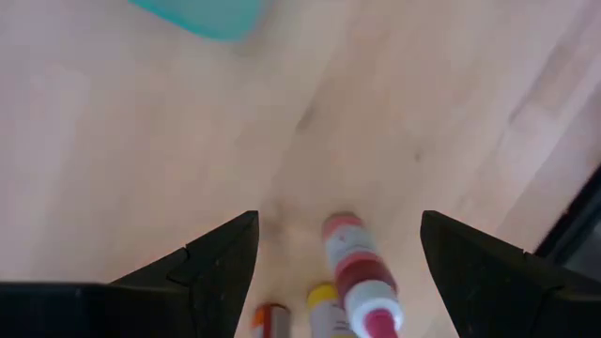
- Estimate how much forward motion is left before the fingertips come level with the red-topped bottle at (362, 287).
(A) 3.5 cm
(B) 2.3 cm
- A
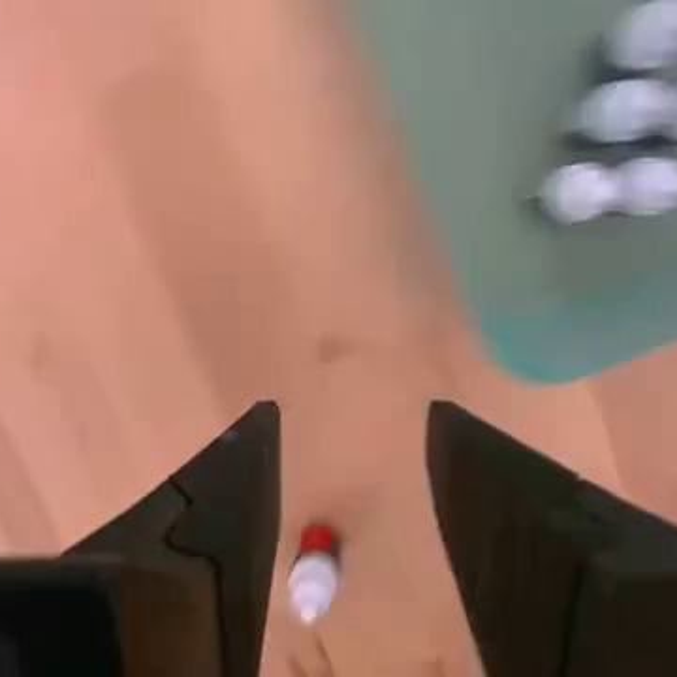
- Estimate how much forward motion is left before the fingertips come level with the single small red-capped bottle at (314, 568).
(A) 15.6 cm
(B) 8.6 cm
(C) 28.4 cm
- B
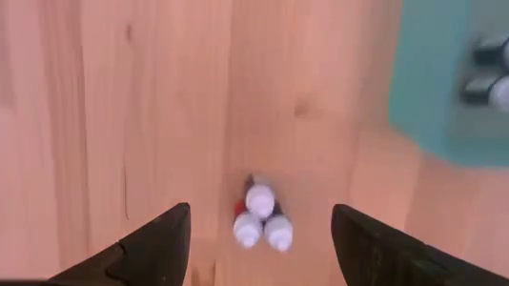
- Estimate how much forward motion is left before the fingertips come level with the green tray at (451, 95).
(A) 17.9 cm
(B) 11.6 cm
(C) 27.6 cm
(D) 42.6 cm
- B
